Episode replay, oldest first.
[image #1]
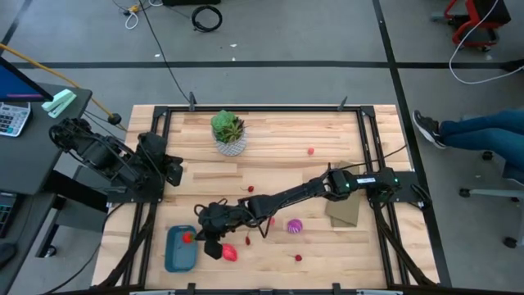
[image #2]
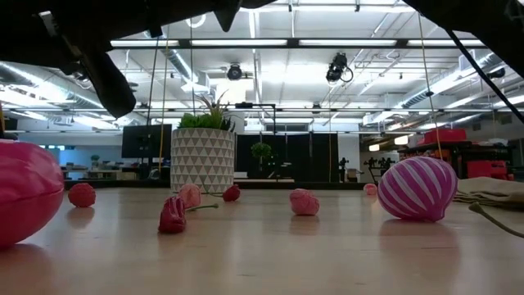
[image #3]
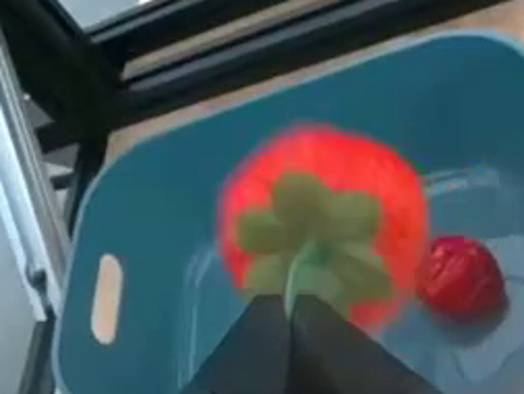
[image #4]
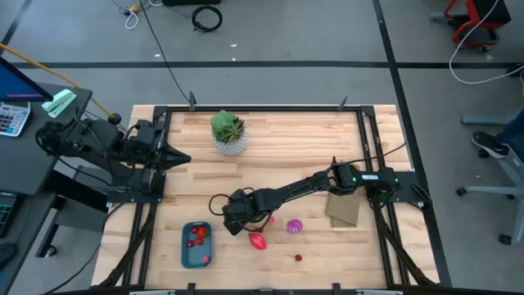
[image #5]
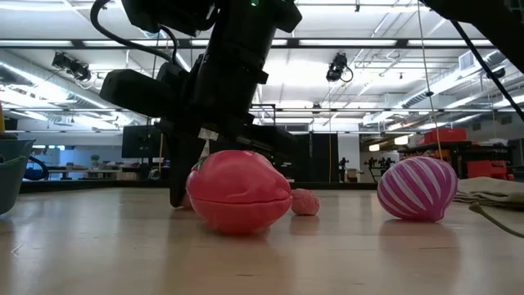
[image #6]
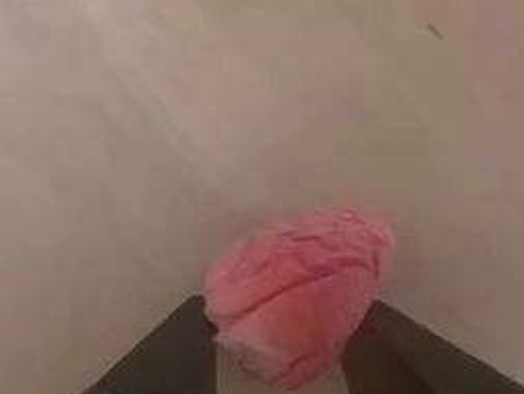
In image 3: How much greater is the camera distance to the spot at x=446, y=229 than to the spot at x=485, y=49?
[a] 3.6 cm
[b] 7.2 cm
a
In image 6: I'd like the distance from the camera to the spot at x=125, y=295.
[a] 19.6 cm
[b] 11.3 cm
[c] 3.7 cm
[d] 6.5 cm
b
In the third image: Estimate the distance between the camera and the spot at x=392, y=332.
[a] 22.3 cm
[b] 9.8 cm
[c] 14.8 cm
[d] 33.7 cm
a
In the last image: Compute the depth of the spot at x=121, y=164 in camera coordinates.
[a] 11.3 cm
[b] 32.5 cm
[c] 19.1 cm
a
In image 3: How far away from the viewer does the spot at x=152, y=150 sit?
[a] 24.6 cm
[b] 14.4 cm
a
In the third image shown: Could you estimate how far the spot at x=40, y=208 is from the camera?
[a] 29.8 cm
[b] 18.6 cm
a
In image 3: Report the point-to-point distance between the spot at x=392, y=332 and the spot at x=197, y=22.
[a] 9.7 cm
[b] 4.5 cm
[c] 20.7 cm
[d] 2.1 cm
c
